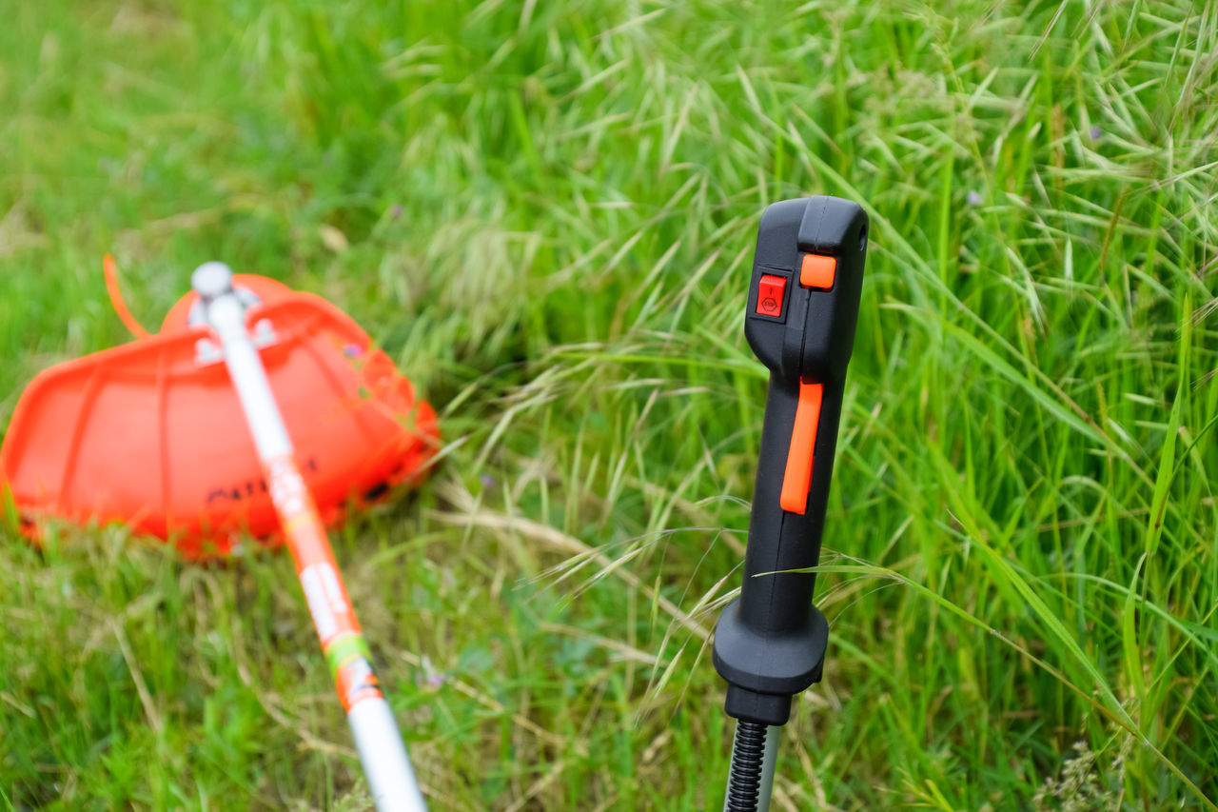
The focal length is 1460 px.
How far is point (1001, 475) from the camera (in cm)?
73.4
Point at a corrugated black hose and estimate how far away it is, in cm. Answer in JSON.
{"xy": [746, 767], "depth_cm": 61.9}
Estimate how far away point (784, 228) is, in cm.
55.8
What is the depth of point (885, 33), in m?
0.811
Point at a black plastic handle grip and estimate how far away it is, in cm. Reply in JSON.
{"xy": [791, 445], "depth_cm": 58.4}
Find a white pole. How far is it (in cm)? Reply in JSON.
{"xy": [308, 550], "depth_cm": 79.3}
